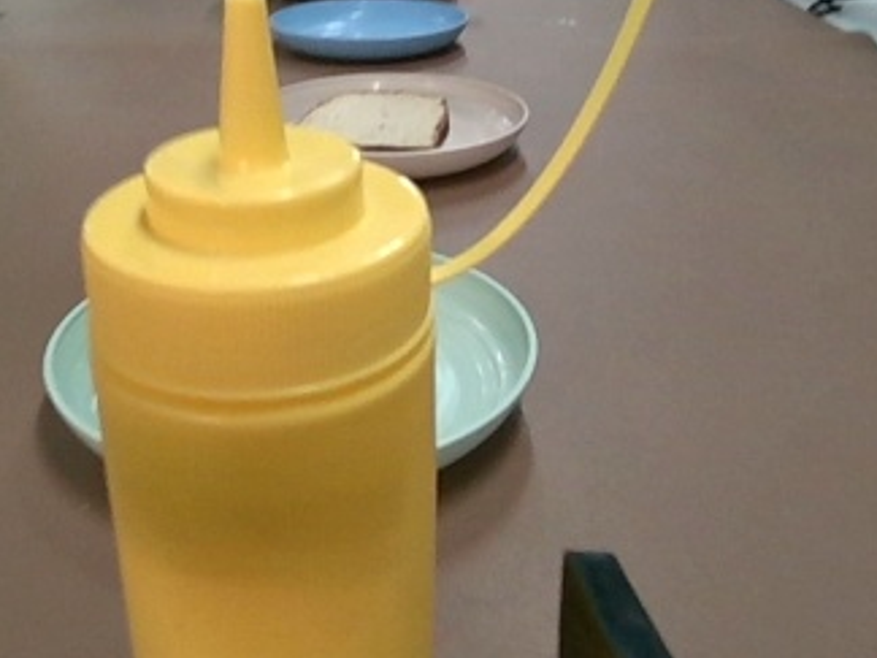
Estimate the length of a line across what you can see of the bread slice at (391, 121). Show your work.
Actual size ≈ 10.4 cm
Edge pixels: (301, 121), (447, 121)
Apparent size = 447 - 301 = 146 px
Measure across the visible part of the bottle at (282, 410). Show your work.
Actual size ≈ 5.6 cm
Edge pixels: (104, 419), (431, 404)
Apparent size = √((431 - 104)² + (419 - 404)²) = 327 px
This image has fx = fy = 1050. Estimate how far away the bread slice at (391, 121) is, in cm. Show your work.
Distance = focal length · actual size / apparent size = 1050 · 10.4 / 146 = 74.8 cm
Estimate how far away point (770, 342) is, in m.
0.466
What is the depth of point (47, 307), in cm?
51.6
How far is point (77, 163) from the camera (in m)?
0.717
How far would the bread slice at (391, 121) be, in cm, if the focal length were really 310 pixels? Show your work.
Distance = focal length · actual size / apparent size = 310 · 10.4 / 146 = 22.1 cm
